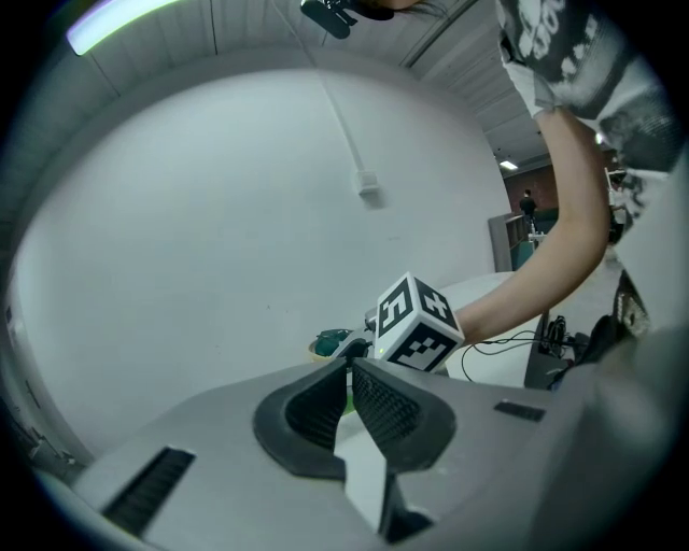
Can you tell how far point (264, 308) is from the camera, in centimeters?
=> 54.1 cm
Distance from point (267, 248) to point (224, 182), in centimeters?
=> 30.8 cm
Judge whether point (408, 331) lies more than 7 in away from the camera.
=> no
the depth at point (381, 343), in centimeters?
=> 14.4 cm
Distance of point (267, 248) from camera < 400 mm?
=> no
